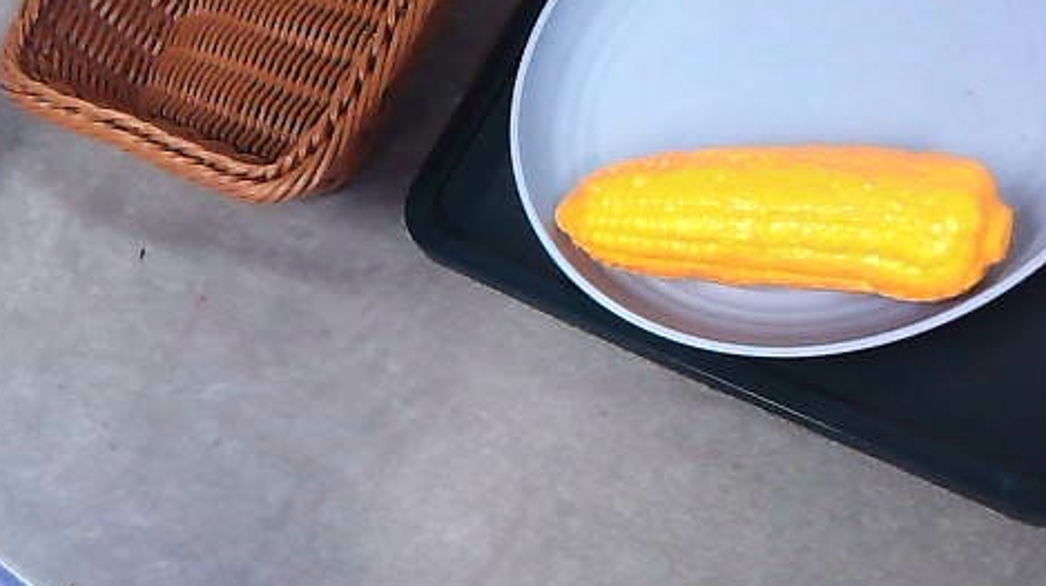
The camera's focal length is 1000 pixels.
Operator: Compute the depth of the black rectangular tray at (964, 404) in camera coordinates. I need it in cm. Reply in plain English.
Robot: Looking through the camera, the black rectangular tray at (964, 404) is about 31.0 cm away.
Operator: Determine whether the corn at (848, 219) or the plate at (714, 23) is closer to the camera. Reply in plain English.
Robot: Of the corn at (848, 219) and the plate at (714, 23), the camera is closer to the corn.
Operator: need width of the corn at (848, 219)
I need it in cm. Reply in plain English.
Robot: The physical width of the corn at (848, 219) comes out to 4.2 cm.
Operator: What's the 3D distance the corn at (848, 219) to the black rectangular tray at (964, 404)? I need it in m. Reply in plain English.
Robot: The straight-line distance between the corn at (848, 219) and the black rectangular tray at (964, 404) is 0.069 m.
